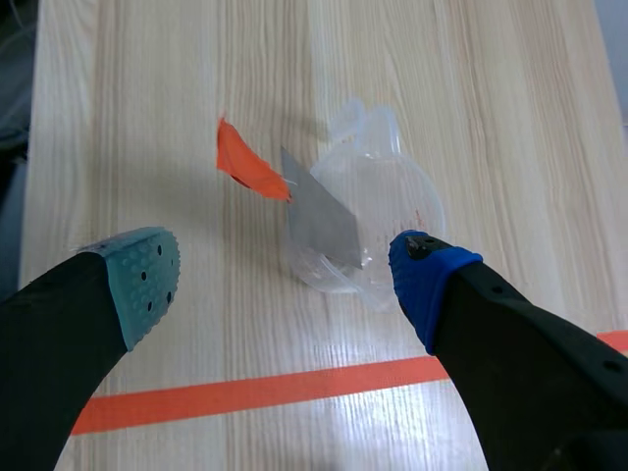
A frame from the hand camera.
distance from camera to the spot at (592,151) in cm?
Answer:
43
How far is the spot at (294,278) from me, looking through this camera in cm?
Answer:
29
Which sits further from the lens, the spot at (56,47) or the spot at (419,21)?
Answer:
spot at (419,21)
